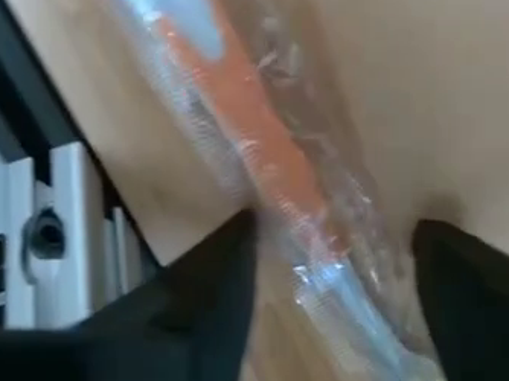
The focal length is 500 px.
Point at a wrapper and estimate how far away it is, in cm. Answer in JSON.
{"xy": [223, 60], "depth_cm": 8.4}
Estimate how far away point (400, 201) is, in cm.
9.5
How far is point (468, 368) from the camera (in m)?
0.081
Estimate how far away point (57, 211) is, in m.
0.093
